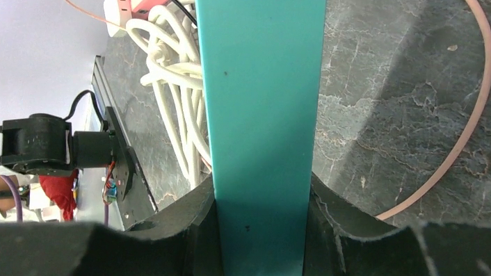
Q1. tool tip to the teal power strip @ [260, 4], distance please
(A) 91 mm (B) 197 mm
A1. A

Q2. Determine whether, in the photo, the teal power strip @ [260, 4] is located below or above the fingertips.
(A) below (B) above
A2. B

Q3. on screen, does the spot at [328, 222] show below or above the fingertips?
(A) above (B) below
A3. B

